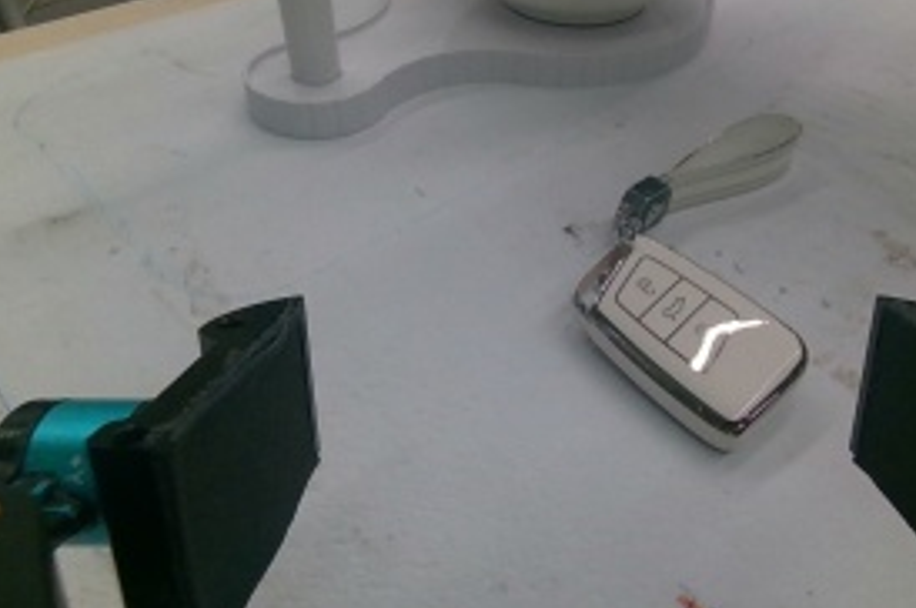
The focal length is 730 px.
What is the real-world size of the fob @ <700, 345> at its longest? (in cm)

Approximately 6.3 centimetres.

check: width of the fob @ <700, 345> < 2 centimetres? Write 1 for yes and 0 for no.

0

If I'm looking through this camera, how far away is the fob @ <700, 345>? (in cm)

Approximately 19.9 centimetres.

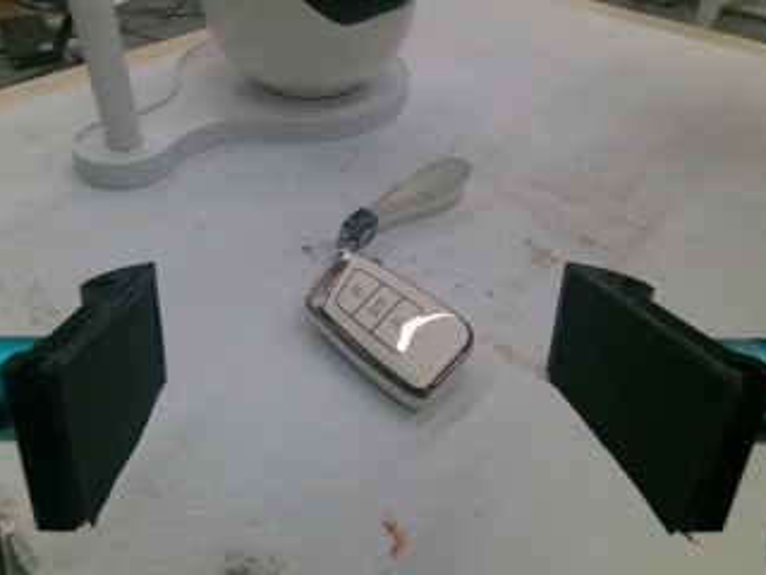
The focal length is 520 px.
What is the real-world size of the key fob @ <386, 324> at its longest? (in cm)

Approximately 6.3 centimetres.

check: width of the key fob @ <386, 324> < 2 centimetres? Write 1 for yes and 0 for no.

0

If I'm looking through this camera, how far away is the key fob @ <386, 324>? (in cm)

Approximately 20.1 centimetres.

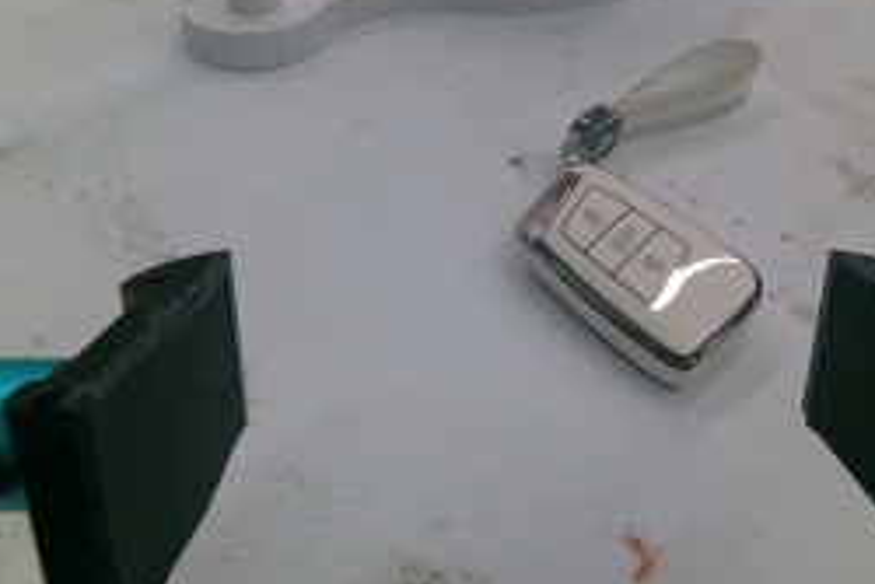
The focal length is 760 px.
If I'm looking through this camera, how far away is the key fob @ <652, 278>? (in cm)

Approximately 20.0 centimetres.

